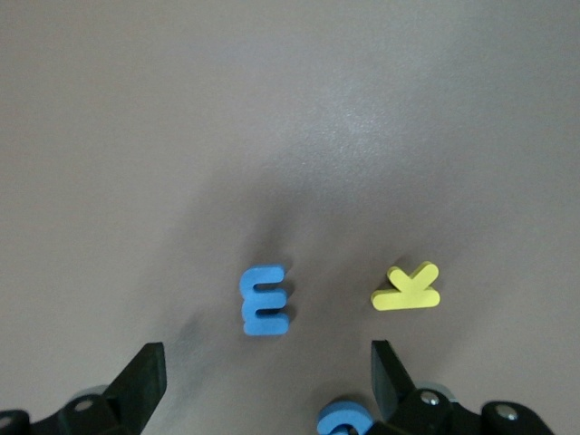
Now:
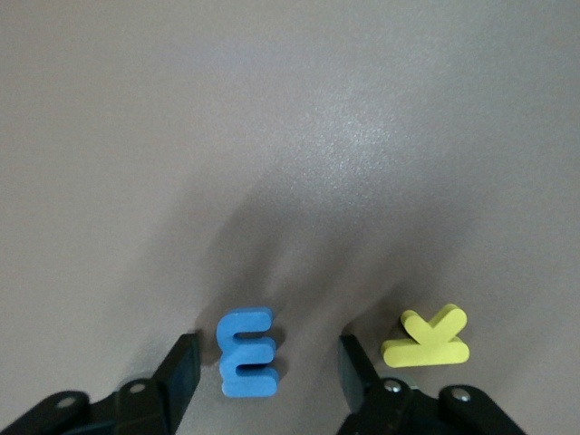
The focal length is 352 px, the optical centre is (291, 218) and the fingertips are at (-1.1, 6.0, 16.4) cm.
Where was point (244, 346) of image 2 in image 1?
[262, 294]
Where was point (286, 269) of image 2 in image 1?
[296, 233]
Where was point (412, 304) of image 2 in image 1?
[396, 261]
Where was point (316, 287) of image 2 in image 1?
[320, 248]
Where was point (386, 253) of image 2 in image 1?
[376, 221]
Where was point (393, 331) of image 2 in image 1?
[381, 282]
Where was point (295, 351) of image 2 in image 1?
[303, 299]
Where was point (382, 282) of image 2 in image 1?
[373, 244]
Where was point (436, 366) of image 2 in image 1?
[413, 309]
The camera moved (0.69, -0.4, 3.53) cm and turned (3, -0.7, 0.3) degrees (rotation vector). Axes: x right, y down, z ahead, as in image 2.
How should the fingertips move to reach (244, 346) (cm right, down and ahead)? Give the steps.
Match in image 1: (262, 294)
Lens distortion: small
Corrected for the turn = (262, 294) rotated by (-3, 0.7, -0.3) degrees = (266, 314)
Parallax in y = 314 - 346 = -32 px
Pixels from centre = 314 - 218 = 96 px
Depth = (focal length × move down - pixels from centre × move ahead) / parallax = (352 × (-0.4) - 96 × 3.53) / (-32) = (-140.8 - 338.88) / (-32) = -479.68 / (-32) = 15.0 cm
Right of the camera = (x - centre x) × depth / focal length = (244 - 291) × 15.0 / 352 = -2.0 cm
Down from the camera = (y - centre y) × depth / focal length = (346 - 218) × 15.0 / 352 = 5.5 cm
Offset = (right, down, depth) - fingertips = (-2.0, 5.5, 15.0) - (-1.1, 6.0, 16.4) = (-0.9, -0.5, -1.4) cm
Would closing now pinch that exact spot? yes
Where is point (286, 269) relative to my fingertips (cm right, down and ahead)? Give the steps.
Match in image 1: (296, 233)
Lens distortion: small
Corrected for the turn = (296, 233) rotated by (-3, 0.7, -0.3) degrees = (300, 251)
Parallax in y = 251 - 269 = -18 px
Pixels from centre = 251 - 218 = 33 px
Depth = (focal length × move down - pixels from centre × move ahead) / parallax = (352 × (-0.4) - 33 × 3.53) / (-18) = (-140.8 - 116.49) / (-18) = -257.29 / (-18) = 14.3 cm
Right of the camera = (x - centre x) × depth / focal length = (286 - 291) × 14.3 / 352 = -0.2 cm
Down from the camera = (y - centre y) × depth / focal length = (269 - 218) × 14.3 / 352 = 2.1 cm
Offset = (right, down, depth) - fingertips = (-0.2, 2.1, 14.3) - (-1.1, 6.0, 16.4) = (0.9, -3.9, -2.1) cm
Would closing now pinch that exact spot? no
